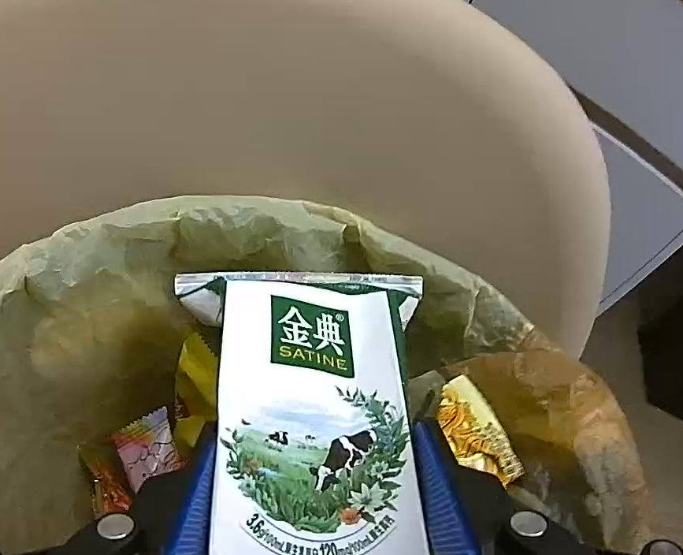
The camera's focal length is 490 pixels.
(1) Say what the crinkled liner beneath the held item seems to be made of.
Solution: It seems to be made of thin, translucent plastic.
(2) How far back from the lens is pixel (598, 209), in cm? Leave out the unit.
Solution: 19.2
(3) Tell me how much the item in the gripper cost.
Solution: Can't tell from the photo.
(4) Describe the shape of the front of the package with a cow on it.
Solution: Roughly rectangular
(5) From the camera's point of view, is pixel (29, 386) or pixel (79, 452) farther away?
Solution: pixel (79, 452)
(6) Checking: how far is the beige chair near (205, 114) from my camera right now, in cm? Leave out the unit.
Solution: 15.5
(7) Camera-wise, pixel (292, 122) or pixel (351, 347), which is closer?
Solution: pixel (351, 347)
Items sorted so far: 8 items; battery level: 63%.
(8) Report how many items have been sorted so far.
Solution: So far, 8 items have been sorted.
